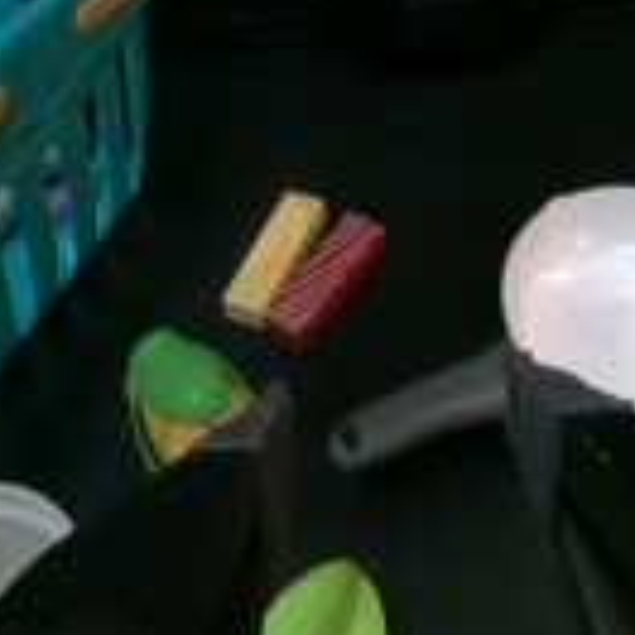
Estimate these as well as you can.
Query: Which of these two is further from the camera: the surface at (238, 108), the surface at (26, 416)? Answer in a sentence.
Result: Of the surface at (238, 108) and the surface at (26, 416), the one farther from the camera is the surface at (238, 108).
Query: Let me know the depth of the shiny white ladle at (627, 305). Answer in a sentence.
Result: From where the picture was taken, the shiny white ladle at (627, 305) is about 0.364 meters away.
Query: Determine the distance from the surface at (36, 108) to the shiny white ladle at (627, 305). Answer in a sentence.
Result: The estimated distance from the shiny white ladle at (627, 305) to the surface at (36, 108) is 0.296 meters.
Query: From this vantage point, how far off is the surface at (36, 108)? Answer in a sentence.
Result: The photo places the surface at (36, 108) at a depth of 0.368 meters.
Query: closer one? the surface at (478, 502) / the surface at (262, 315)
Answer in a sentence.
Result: Out of the surface at (478, 502) and the surface at (262, 315), closest to the camera is the surface at (478, 502).
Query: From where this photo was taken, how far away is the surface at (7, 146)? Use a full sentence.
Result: The distance from the camera to the surface at (7, 146) comes out to 0.360 meters.
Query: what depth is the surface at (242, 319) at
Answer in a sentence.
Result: In camera coordinates, the surface at (242, 319) has a depth of 0.403 meters.
